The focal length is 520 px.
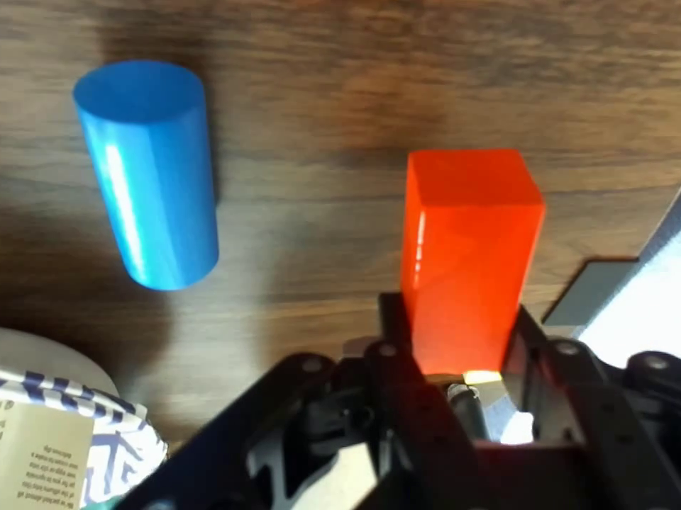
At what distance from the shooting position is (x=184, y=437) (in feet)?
1.02

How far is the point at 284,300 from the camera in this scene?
0.22 metres

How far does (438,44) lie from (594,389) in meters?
0.10

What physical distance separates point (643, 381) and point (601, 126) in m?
0.09

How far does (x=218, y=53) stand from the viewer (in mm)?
138

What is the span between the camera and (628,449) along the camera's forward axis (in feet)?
0.27

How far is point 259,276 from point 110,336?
0.07 meters

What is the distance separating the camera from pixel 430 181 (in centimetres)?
12.3

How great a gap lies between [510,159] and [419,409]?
0.07 metres

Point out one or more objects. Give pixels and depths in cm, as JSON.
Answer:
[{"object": "blue cylinder", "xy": [152, 177], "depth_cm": 12.8}, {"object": "orange block", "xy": [469, 241], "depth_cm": 12.1}]

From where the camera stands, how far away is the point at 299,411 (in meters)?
0.11

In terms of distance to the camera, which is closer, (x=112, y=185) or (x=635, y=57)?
(x=112, y=185)

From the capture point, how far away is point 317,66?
143 mm

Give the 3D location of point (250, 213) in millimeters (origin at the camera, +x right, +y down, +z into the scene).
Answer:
(-31, -14, 181)

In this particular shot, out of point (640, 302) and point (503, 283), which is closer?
point (503, 283)

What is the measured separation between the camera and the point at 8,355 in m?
0.19

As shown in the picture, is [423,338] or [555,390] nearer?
[555,390]

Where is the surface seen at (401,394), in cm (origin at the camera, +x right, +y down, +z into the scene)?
(1.2, 2.7, 10.1)
